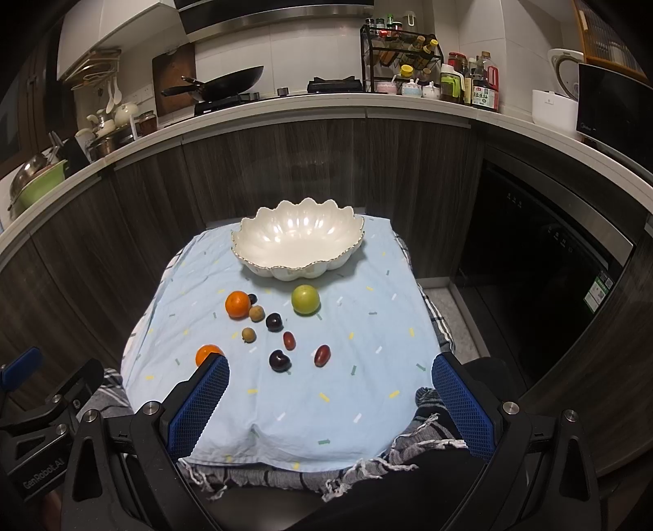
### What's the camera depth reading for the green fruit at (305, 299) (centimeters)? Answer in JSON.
{"estimate_cm": 40.5}

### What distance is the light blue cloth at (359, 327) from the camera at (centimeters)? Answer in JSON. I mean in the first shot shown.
{"estimate_cm": 39.4}

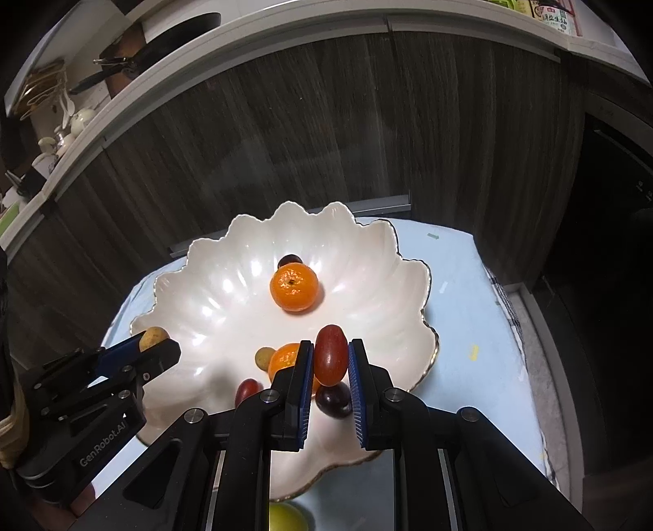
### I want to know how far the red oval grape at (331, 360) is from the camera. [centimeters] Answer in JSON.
{"estimate_cm": 11.0}

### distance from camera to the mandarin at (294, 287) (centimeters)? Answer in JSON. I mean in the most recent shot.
{"estimate_cm": 22.9}

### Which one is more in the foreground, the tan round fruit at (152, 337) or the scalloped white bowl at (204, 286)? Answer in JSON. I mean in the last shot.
{"estimate": "tan round fruit"}

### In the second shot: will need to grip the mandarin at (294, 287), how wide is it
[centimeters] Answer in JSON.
{"estimate_cm": 4.7}

